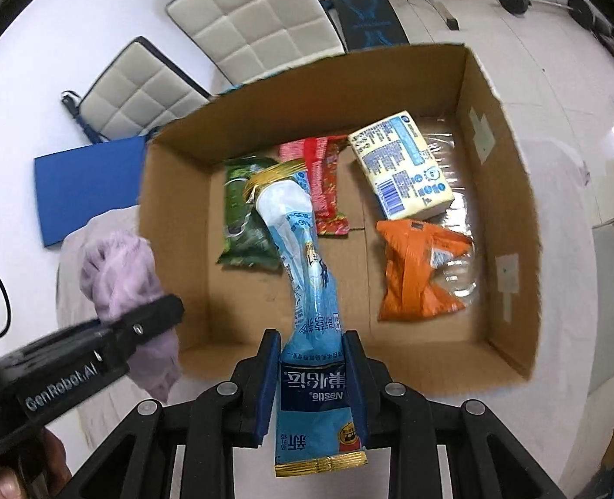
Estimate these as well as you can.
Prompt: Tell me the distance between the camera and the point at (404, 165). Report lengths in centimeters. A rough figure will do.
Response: Close to 20 cm.

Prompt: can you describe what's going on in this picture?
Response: a black gripper is holding a shiny wrapped packet above an open cardboard box with a few packaged items inside. a hand is at the left edge, near a crumpled pinkish-purple thing, and there are padded chairs in the background.

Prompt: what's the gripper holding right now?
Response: a blue packet with gold ends

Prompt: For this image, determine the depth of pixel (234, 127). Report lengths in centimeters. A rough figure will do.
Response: 26 cm from the camera.

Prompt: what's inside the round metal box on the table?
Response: the box is actually rectangular and made of cardboard, and it has some colorful packets and a small carton in it.

